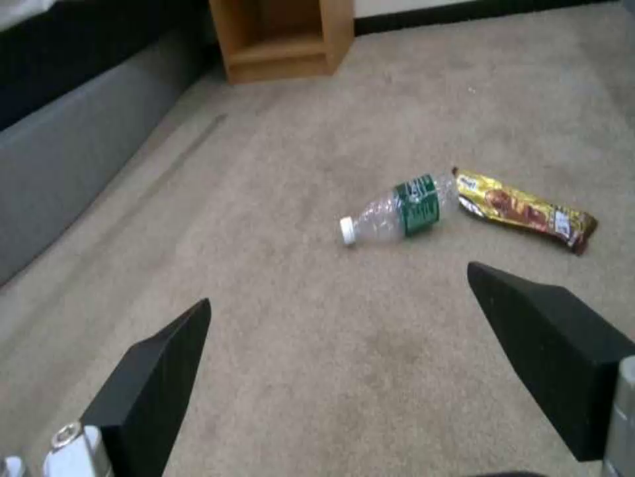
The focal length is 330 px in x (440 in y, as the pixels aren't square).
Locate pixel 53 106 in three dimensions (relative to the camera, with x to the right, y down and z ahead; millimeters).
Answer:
(-581, -213, 714)

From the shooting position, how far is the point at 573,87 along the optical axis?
68.6 cm

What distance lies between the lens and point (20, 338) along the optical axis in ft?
1.739

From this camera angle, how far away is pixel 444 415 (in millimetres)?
329

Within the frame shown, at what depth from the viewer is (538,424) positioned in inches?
12.07

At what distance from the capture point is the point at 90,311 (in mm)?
541

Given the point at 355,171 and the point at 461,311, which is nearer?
the point at 461,311

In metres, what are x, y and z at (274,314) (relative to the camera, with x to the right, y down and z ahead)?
(-0.060, 0.084, 0.458)

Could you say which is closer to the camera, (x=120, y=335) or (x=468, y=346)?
(x=468, y=346)

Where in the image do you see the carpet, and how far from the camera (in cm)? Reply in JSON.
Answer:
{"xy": [318, 345], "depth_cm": 41.2}

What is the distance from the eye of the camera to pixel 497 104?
2.307 feet

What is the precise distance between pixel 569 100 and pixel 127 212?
95.5cm

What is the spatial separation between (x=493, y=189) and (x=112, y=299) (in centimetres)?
63.6

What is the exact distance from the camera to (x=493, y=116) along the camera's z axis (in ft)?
2.214

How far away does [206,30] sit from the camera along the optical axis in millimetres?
1393

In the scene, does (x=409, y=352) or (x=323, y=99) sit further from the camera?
(x=323, y=99)

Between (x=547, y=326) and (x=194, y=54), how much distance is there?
1.438 m

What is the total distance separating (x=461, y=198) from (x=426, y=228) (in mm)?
69
